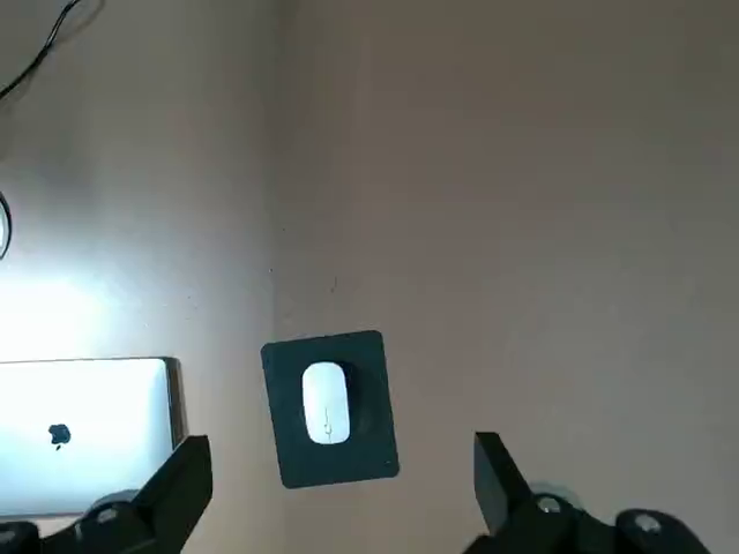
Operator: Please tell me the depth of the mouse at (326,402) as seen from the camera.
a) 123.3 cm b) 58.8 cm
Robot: b
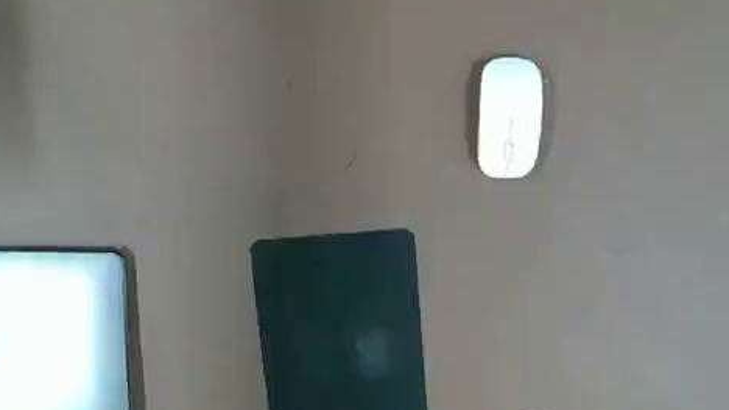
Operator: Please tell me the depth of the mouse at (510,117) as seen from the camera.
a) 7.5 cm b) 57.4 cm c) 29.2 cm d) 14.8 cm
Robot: b
